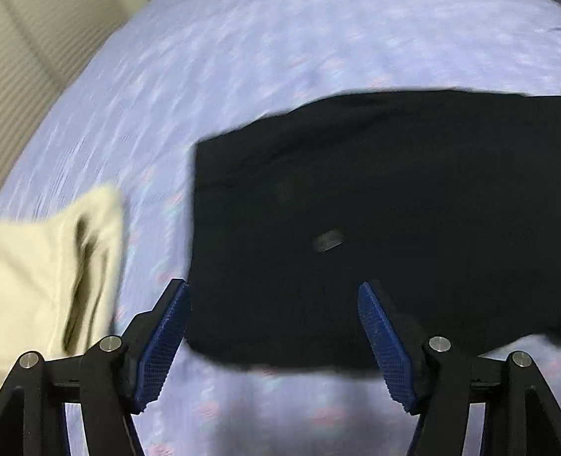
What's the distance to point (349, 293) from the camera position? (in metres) 0.207 m
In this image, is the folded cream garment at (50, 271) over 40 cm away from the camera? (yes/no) No
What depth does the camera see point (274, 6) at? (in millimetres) 518 mm
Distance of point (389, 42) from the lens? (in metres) 0.360 m
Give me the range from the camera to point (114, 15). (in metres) 1.480 m
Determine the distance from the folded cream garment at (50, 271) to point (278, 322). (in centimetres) 23.6 cm
